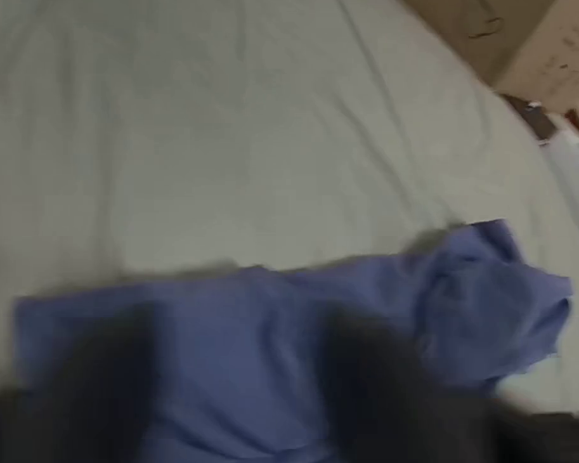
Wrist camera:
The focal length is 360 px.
| distance camera to the point at (213, 148) | 0.319 meters |
| distance camera to the point at (352, 234) | 0.332 meters |
| distance camera to the point at (545, 71) | 0.716 meters |
| distance camera to the point at (219, 442) | 0.204 meters |
| distance camera to the point at (201, 158) | 0.308 meters |
| distance camera to the point at (356, 248) | 0.325 meters |
| the point at (128, 65) distance to camera | 0.330 meters |
